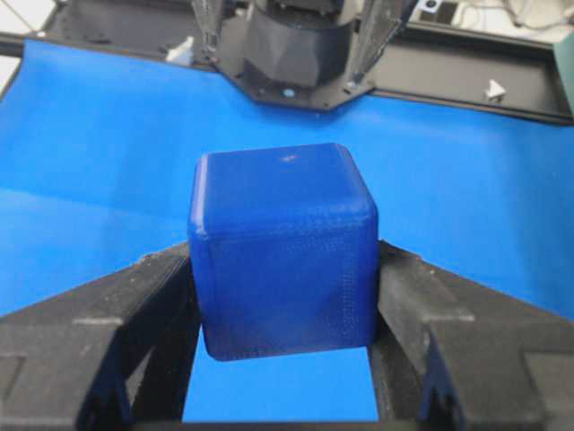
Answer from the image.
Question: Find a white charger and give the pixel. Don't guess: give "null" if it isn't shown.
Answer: null

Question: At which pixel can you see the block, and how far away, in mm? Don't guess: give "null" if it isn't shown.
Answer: 282,259, 121 millimeters

